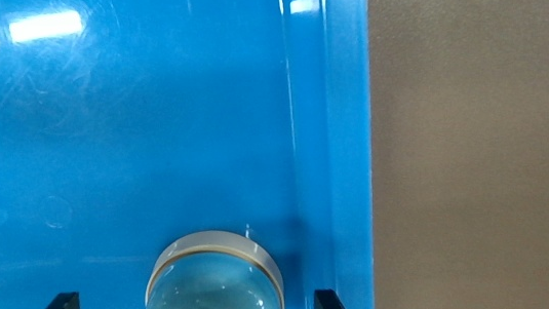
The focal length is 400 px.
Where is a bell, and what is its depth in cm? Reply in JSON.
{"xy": [216, 301], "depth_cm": 15.5}
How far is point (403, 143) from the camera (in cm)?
16.5
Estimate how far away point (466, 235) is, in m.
0.17
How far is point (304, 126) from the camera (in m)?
0.16
